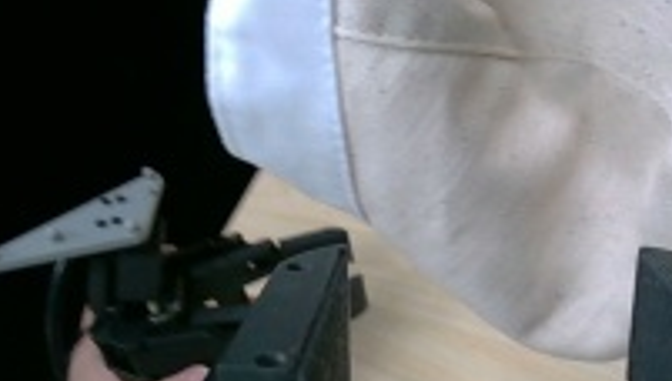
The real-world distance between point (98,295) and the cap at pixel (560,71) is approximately 26.9 cm.
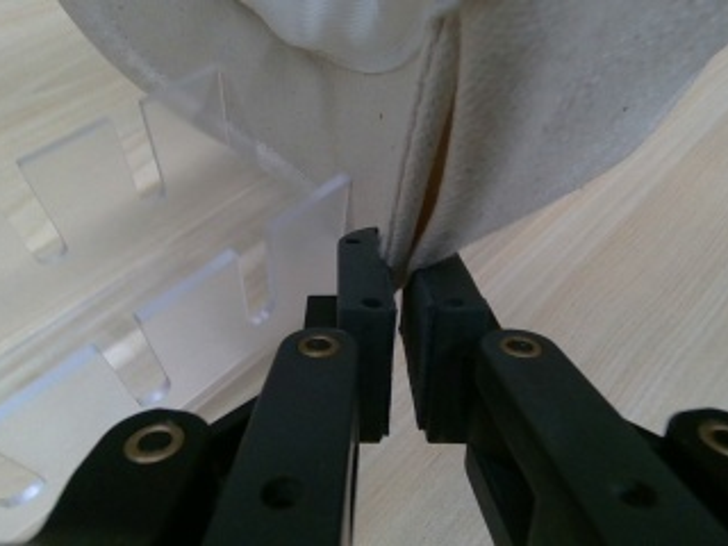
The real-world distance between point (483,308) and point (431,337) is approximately 1.0 cm.
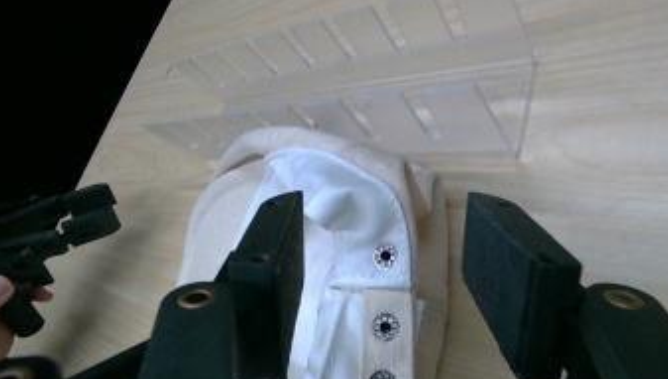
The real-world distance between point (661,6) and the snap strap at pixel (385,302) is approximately 21.1 cm.
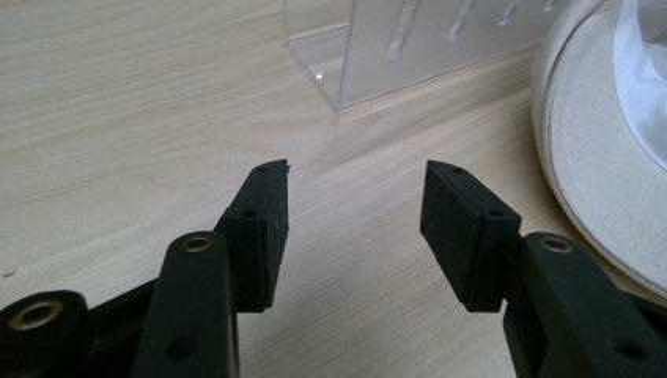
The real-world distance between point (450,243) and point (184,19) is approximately 20.7 cm.
